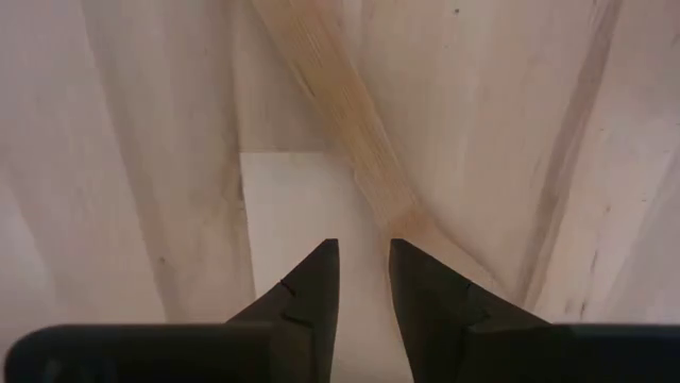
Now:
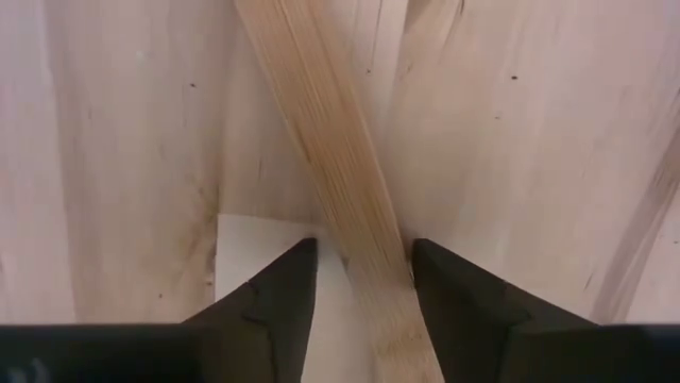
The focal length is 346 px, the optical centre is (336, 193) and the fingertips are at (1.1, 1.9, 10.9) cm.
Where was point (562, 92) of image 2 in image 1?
[495, 18]
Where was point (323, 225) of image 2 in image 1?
[330, 151]
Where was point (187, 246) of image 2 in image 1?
[220, 183]
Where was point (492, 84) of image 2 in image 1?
[440, 18]
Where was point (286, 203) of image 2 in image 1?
[294, 135]
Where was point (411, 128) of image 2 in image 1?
[381, 62]
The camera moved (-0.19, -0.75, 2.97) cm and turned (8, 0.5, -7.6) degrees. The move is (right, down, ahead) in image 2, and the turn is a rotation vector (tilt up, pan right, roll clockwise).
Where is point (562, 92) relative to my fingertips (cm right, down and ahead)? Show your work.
In image 1: (495, 18)
Lens distortion: small
Corrected for the turn = (495, 18) rotated by (-8, -0.5, 7.6) degrees = (500, 96)
Disparity in x = 500 - 562 = -62 px
Pixels from centre = 500 - 336 = 164 px
Depth = (focal length * move right - pixels from centre * move ahead) / disparity = (346 * (-0.19) - 164 * 2.97) / (-62) = (-65.74 - 487.08) / (-62) = -552.82 / (-62) = 8.9 cm
Right of the camera = (x - centre x) * depth / focal length = (562 - 336) * 8.9 / 346 = 5.8 cm
Down from the camera = (y - centre y) * depth / focal length = (92 - 193) * 8.9 / 346 = -2.6 cm
Offset = (right, down, depth) - fingertips = (5.8, -2.6, 8.9) - (1.1, 1.9, 10.9) = (4.7, -4.5, -2.0) cm
Would the fingertips close on that exact spot? no
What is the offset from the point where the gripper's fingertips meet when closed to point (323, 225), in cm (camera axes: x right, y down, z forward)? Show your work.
In image 1: (330, 151)
Lens distortion: small
Corrected for the turn = (330, 151) rotated by (-8, -0.5, 7.6) degrees = (329, 199)
Disparity in y = 199 - 225 = -26 px
Pixels from centre = 199 - 193 = 6 px
Depth = (focal length * move down - pixels from centre * move ahead) / disparity = (346 * (-0.75) - 6 * 2.97) / (-26) = (-259.5 - 17.82) / (-26) = -277.32 / (-26) = 10.7 cm
Right of the camera = (x - centre x) * depth / focal length = (323 - 336) * 10.7 / 346 = -0.4 cm
Down from the camera = (y - centre y) * depth / focal length = (225 - 193) * 10.7 / 346 = 1.0 cm
Offset = (right, down, depth) - fingertips = (-0.4, 1.0, 10.7) - (1.1, 1.9, 10.9) = (-1.5, -0.9, -0.2) cm
Would the fingertips close on that exact spot? yes
